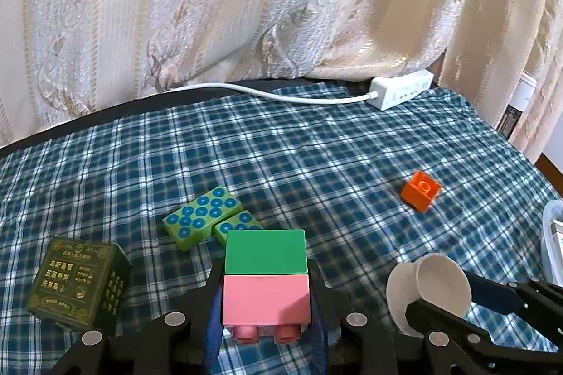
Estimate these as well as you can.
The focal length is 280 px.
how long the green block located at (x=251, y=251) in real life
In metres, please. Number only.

0.031

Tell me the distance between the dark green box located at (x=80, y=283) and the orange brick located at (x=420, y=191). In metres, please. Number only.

0.288

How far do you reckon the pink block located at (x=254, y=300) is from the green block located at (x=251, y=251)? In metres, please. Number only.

0.020

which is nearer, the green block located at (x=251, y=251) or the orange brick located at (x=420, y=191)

green block

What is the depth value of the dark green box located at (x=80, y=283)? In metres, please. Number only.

0.149

